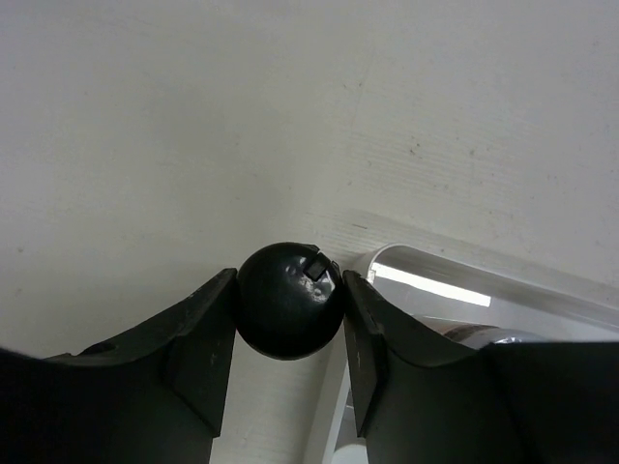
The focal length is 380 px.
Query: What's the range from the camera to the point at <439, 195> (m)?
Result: 0.257
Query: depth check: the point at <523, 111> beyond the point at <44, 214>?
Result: Yep
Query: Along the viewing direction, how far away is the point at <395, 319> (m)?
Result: 0.092
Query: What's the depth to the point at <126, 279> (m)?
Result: 0.225
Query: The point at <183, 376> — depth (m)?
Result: 0.080
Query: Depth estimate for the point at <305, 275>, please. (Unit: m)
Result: 0.131
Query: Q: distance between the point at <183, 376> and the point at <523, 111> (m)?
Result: 0.296
